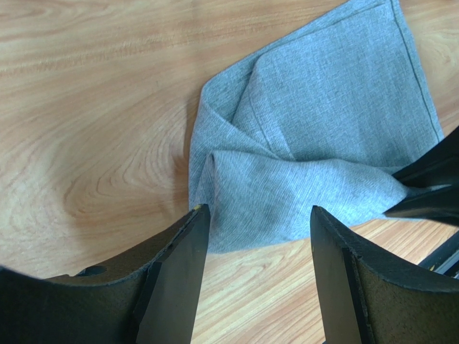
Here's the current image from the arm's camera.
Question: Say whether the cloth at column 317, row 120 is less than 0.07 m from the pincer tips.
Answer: no

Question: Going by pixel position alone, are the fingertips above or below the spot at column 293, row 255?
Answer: above

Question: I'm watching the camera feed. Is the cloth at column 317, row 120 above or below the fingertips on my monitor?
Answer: above

